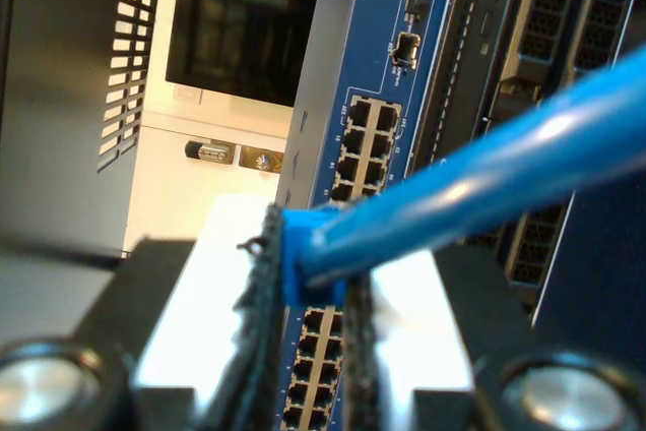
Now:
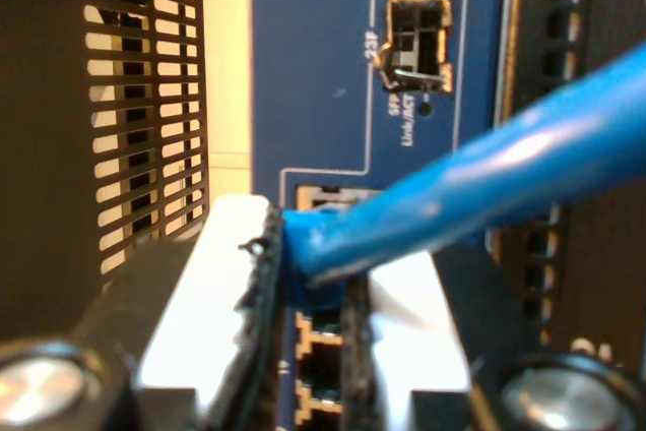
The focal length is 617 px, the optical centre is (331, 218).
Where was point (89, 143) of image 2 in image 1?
[109, 60]
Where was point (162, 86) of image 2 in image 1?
[138, 27]
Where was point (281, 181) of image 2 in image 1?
[347, 91]
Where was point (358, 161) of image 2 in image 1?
[377, 88]
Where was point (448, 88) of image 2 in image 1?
[414, 68]
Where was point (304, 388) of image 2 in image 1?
[339, 176]
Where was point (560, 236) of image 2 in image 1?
[443, 123]
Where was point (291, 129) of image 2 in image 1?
[355, 72]
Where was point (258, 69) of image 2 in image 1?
[347, 47]
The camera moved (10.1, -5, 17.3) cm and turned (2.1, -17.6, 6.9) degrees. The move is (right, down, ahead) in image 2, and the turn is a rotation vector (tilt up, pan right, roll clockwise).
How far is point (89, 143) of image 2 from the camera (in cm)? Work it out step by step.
Match in image 1: (109, 60)
Lens distortion: small
Corrected for the turn = (109, 60) rotated by (-2.1, 17.6, -6.9) degrees = (293, 108)
Disparity in x = 293 - 89 = 204 px
Pixels from centre = 293 - 331 = -38 px
Depth = (focal length × move right - pixels from centre × move ahead) / disparity = (617 × 10.1 - (-38) × 17.3) / 204 = (6231.7 - (-657.4)) / 204 = 6889.1 / 204 = 33.8 cm
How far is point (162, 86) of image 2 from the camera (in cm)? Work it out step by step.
Match in image 1: (138, 27)
Lens distortion: small
Corrected for the turn = (138, 27) rotated by (-2.1, 17.6, -6.9) degrees = (315, 72)
Disparity in x = 315 - 162 = 153 px
Pixels from centre = 315 - 331 = -16 px
Depth = (focal length × move right - pixels from centre × move ahead) / disparity = (617 × 10.1 - (-16) × 17.3) / 153 = (6231.7 - (-276.8)) / 153 = 6508.5 / 153 = 42.5 cm
